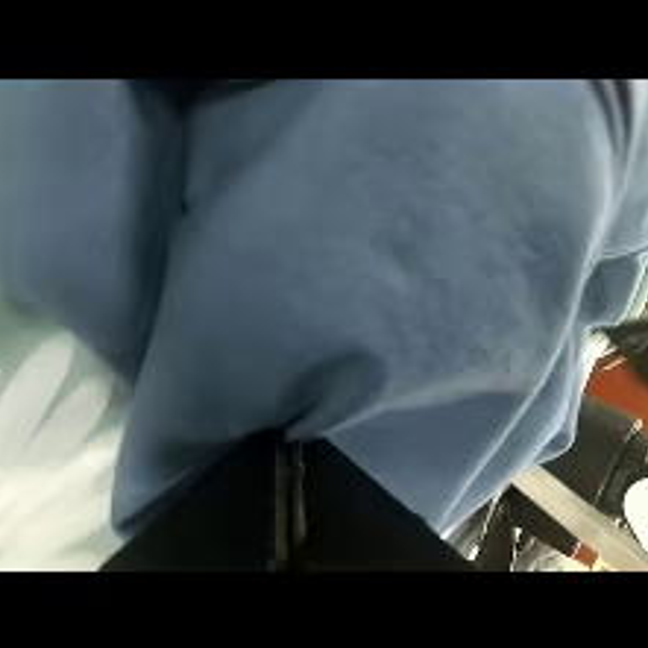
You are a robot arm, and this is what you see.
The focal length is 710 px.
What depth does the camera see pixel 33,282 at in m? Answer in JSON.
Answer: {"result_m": 0.137}
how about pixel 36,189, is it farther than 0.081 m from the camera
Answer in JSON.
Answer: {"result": true}
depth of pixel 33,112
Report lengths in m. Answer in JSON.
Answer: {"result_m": 0.124}
